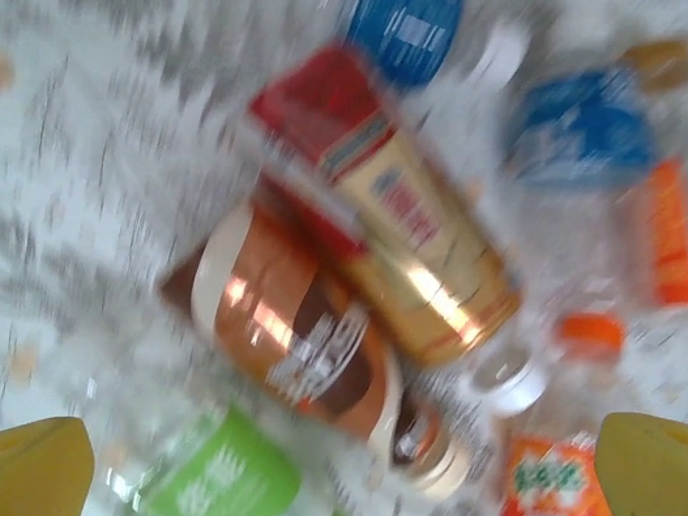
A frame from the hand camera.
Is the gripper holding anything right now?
No, it doesn't appear to be holding anything.
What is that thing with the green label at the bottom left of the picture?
It looks like a clear bottle with a green label.
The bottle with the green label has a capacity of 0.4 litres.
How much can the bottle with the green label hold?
The bottle with the green label can hold 0.4 litres.
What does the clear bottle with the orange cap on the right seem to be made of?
Clear plastic
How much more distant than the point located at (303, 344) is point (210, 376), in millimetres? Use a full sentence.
With the point located at (303, 344) set to zero depth, point (210, 376) sits at 47 millimeters.
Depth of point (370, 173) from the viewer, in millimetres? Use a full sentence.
Point (370, 173) lies at roughly 203 millimeters from the camera.
